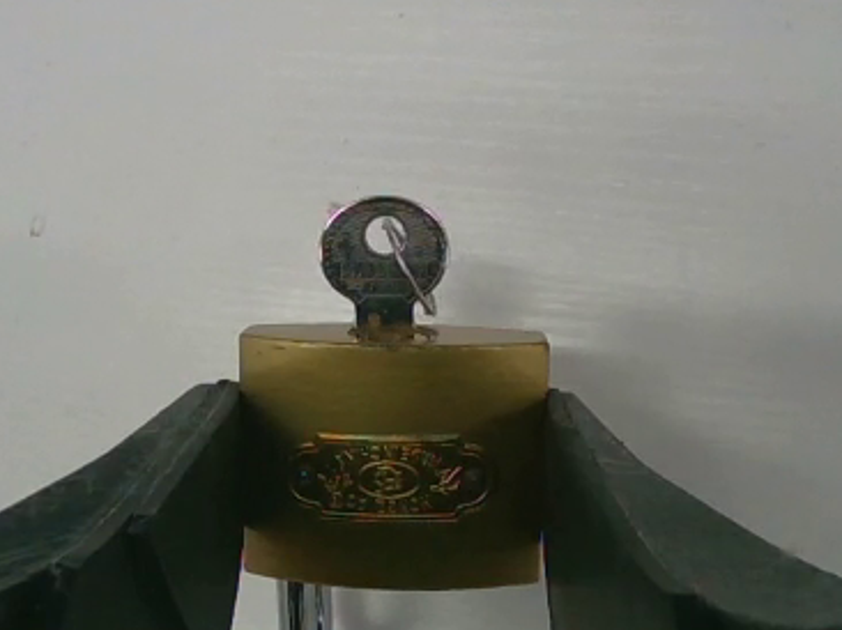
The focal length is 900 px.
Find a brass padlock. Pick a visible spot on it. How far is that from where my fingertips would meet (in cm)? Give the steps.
Where the fingertips would meet: at (396, 403), depth ≈ 15.0 cm
Brass padlock: at (396, 428), depth ≈ 13.2 cm
Forward = object depth - fingertip depth = 13.2 - 15.0 = -1.8 cm
Right of the fingertips ≈ 0.1 cm
Down from the fingertips ≈ 0.2 cm
Straight-line distance = √(forward² + right² + down²) = √((-1.8)² + 0.1² + 0.2²) = 1.8 cm
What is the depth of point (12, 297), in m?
0.222
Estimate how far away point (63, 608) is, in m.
0.075
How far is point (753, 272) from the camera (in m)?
0.186
